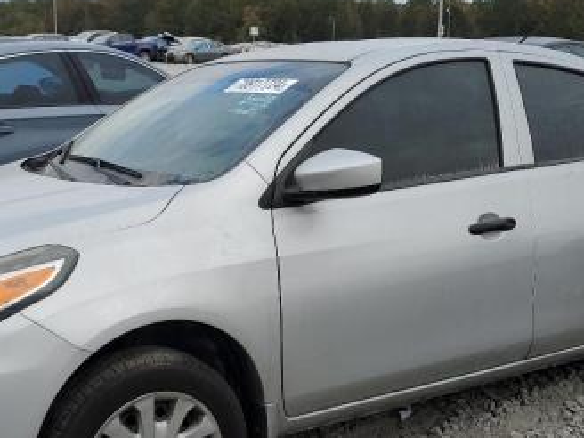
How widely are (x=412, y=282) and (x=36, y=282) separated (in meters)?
1.35

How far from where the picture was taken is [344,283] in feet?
10.7

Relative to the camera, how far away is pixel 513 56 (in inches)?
159

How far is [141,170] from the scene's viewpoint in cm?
356

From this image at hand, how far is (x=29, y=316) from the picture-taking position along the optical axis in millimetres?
2678

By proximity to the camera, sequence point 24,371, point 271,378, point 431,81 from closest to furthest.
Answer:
point 24,371, point 271,378, point 431,81

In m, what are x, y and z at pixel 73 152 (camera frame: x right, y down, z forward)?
(-0.93, -0.28, 4.08)

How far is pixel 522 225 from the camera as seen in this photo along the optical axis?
3747 millimetres

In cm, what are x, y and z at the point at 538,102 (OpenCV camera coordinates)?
(103, -48, 405)

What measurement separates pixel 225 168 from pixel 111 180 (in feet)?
1.64

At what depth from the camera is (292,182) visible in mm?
3214

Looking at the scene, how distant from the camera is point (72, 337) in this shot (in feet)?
8.86

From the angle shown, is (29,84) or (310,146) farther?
(29,84)

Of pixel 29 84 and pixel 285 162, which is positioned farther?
pixel 29 84

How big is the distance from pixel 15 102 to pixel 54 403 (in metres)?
4.08

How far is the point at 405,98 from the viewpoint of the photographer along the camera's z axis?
3.67m

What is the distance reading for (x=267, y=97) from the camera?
3627mm

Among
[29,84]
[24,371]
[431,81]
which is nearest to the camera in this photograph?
[24,371]

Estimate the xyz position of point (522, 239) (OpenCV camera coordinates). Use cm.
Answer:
(90, 8, 374)

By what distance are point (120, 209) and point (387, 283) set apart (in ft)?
3.19

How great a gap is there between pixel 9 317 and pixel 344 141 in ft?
4.49

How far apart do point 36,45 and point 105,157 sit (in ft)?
10.9
